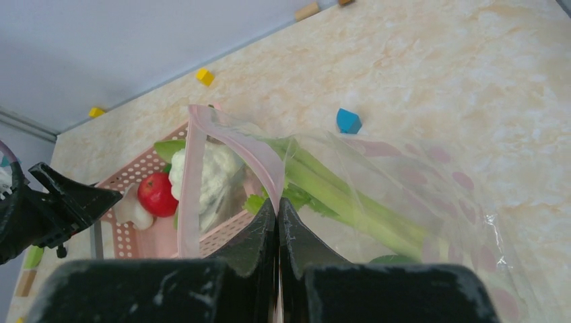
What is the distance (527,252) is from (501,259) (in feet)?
0.083

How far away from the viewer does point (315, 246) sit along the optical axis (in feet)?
0.284

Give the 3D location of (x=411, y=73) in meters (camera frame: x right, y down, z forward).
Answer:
(0.193, -0.137, 0.443)

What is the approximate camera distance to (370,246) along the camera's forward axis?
37.2 centimetres

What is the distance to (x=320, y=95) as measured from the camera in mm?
497

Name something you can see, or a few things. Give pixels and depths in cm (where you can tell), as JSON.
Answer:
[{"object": "blue block", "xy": [348, 121], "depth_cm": 42.0}, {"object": "pale green stalk", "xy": [347, 198]}]

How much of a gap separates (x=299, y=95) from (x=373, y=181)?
0.211 metres

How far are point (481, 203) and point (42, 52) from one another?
33.90 inches

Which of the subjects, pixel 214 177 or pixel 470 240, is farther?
pixel 214 177

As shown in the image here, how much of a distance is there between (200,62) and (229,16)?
13.9 cm

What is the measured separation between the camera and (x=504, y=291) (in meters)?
0.303

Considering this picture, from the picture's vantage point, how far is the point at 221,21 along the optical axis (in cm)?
61.0

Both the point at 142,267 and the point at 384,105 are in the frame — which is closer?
the point at 142,267

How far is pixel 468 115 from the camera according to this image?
385mm

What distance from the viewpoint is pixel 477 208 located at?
0.337 metres

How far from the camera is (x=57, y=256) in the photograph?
625mm

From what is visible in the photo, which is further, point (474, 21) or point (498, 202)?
point (474, 21)

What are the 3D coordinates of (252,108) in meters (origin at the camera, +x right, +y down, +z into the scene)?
(-0.062, -0.104, 0.551)
